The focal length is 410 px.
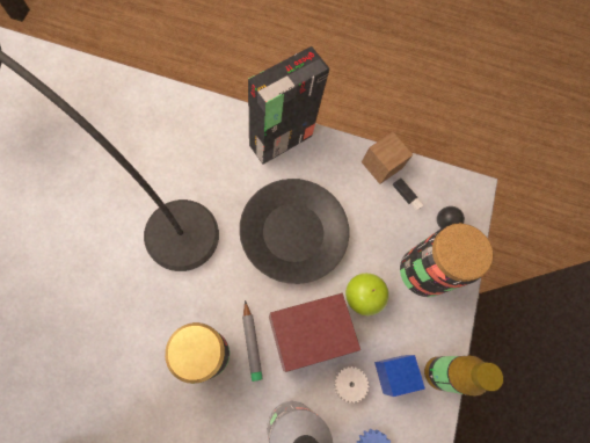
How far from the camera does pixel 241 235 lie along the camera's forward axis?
0.60 meters

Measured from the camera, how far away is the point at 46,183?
61.3 cm

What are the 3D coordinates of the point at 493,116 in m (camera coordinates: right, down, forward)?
(0.776, -0.410, 1.662)

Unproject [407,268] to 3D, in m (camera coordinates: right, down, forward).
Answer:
(0.160, 0.067, 0.589)

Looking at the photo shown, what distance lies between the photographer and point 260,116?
54.7cm

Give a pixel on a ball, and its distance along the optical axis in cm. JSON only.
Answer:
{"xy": [450, 217], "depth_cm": 62.0}

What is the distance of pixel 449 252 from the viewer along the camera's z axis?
0.51 meters

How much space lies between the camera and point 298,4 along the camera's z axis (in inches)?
69.14

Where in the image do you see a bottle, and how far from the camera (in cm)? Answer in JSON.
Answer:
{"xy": [299, 441], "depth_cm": 39.0}

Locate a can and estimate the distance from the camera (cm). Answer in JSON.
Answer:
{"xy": [196, 353], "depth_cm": 44.1}

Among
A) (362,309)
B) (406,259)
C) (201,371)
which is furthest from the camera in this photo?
(406,259)

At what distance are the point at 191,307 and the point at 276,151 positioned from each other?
27.2cm

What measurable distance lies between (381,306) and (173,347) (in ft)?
0.92

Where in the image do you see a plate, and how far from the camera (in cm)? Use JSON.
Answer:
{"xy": [293, 231], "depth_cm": 62.4}

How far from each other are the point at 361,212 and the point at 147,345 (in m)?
0.37

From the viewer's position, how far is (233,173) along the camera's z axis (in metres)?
0.65

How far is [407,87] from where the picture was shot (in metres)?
1.67

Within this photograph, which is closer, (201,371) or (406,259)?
(201,371)

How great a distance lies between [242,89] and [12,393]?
1.32 metres

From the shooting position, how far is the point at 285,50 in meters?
1.67
